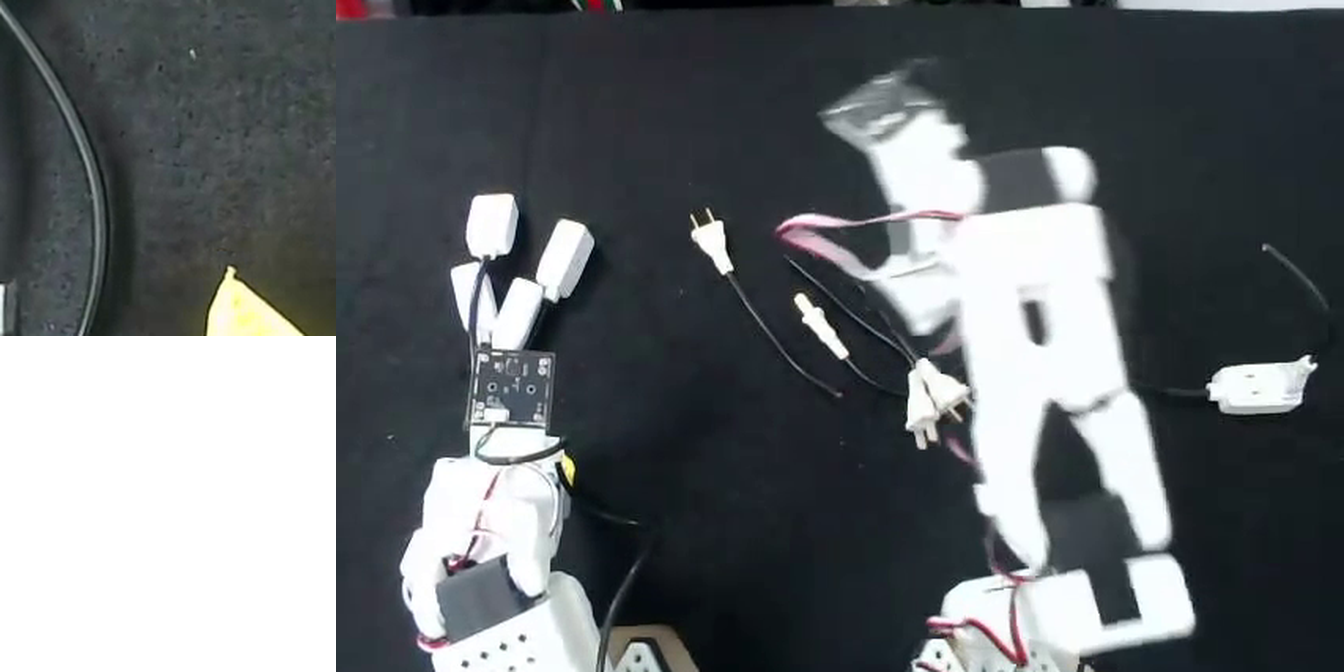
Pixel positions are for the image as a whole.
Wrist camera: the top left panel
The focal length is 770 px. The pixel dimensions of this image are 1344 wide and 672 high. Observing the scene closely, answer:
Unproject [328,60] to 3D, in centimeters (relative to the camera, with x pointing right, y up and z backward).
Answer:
(2.9, 2.0, -14.8)

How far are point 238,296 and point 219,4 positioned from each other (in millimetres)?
57

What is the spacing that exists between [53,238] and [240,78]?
1.83 inches

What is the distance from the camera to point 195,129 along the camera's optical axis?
148mm

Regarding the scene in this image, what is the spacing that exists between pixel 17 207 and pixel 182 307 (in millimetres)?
37

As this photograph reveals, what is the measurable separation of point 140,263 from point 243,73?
41 mm

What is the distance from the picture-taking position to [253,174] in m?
0.146

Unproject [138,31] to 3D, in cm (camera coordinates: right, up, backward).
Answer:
(-0.6, 2.7, -15.3)

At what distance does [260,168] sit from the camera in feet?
0.478

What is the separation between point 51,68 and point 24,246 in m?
0.035

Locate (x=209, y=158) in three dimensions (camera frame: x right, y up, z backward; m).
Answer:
(0.008, 0.002, -0.147)

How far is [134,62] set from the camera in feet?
0.499

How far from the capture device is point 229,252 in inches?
5.66

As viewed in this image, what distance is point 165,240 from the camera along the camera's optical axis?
0.145 meters

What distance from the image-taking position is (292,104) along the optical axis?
0.147 metres

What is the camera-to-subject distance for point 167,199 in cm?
14.7

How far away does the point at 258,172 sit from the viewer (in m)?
0.146
